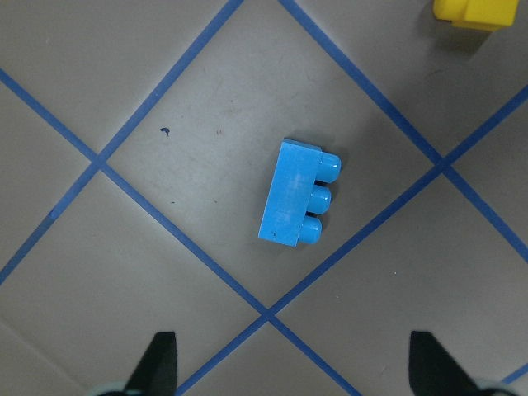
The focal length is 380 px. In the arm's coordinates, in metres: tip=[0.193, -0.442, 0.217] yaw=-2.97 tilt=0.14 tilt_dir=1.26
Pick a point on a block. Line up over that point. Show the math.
Block: pixel (298, 197)
Where the gripper would land: (294, 211)
Offset right in the image ≈ 0.003 m
Offset up in the image ≈ 0.014 m
Image right, in the arm's axes = (cos(yaw), sin(yaw)) = (cos(-2.97), sin(-2.97)) = (-0.985, -0.171)
Image up, in the arm's axes = (-sin(yaw), cos(yaw)) = (0.171, -0.985)
Move = offset right × image right + offset up × image up = 0.003 × (-0.985, -0.171) + 0.014 × (0.171, -0.985) = (-0.001, -0.014) m
Target = tip + move = (0.193, -0.442) + (-0.001, -0.014) = (0.192, -0.456) m
Distance to move = √((-0.001)² + (-0.014)²) = 0.014 m
Lined up before the move (within 0.02 m)? 0.014 < 0.02, so yes
